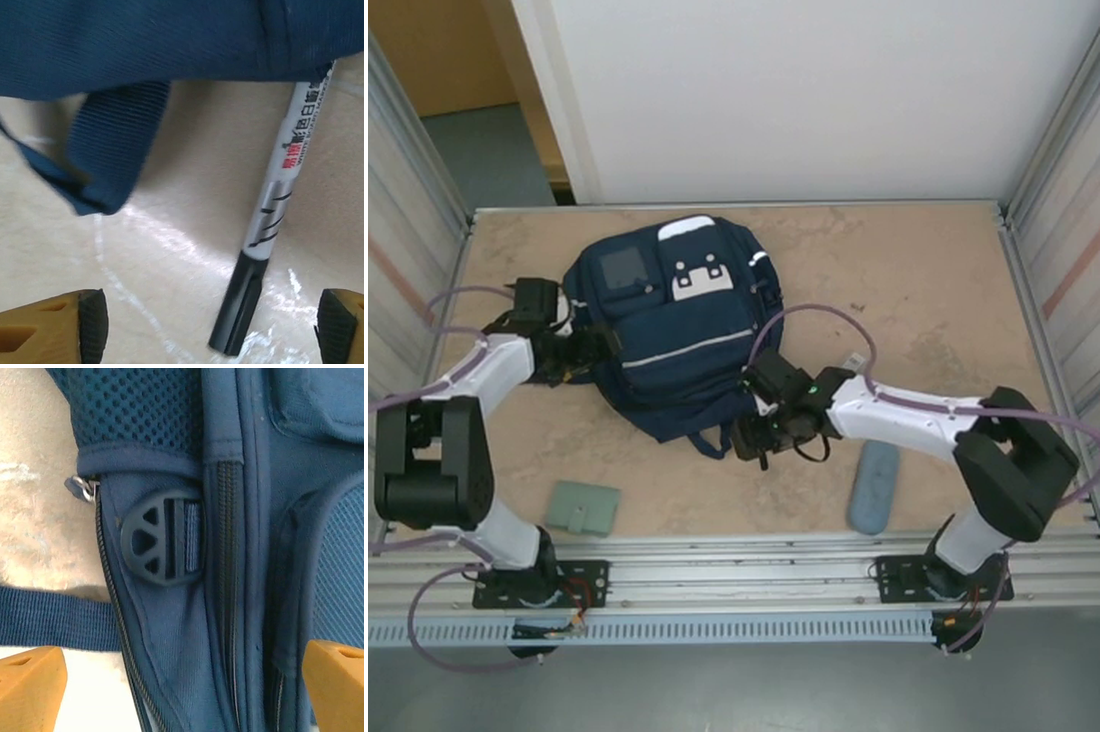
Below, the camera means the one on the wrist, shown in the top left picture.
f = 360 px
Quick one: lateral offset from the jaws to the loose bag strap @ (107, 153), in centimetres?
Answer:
left: 3.2 centimetres
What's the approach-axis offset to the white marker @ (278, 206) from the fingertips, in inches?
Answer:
1.3 inches
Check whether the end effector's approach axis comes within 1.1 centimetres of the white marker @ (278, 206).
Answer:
no
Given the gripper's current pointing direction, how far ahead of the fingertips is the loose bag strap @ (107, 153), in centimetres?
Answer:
3.2 centimetres
